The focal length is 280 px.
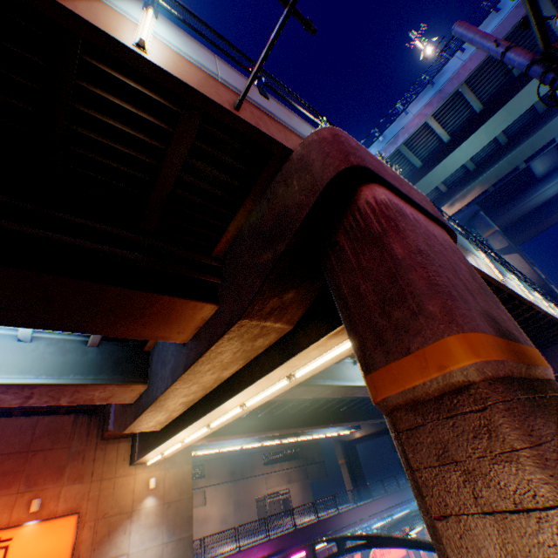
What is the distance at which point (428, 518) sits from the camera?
294 cm

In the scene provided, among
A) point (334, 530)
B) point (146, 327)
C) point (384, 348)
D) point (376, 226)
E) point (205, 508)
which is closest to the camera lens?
point (384, 348)

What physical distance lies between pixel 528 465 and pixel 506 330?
6.86 ft

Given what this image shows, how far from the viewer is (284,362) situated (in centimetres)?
652

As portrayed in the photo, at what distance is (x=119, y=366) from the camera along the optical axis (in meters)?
9.60

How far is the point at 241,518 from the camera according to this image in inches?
1479

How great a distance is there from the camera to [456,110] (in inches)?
870

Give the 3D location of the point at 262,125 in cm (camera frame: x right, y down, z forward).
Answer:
(-31, -295, 534)

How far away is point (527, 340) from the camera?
4.52m

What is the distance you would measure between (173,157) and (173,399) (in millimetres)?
7486

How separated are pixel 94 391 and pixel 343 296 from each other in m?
9.45

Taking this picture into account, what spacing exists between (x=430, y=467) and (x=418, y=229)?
328 centimetres

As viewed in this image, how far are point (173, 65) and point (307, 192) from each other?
2.87 metres

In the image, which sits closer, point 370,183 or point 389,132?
point 370,183

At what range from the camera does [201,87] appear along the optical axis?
4.58 meters

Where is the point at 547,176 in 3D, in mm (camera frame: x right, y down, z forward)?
(30104, -11503, 31328)

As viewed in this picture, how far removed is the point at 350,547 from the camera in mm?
15219

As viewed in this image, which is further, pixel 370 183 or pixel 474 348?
pixel 370 183

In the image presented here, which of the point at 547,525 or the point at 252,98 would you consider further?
the point at 252,98

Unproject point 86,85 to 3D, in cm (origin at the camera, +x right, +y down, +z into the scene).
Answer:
(-295, -298, 428)

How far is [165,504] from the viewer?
46.6ft

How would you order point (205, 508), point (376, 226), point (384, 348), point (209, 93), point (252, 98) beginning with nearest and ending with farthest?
point (384, 348) < point (376, 226) < point (209, 93) < point (252, 98) < point (205, 508)

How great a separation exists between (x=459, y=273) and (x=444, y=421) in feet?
7.97
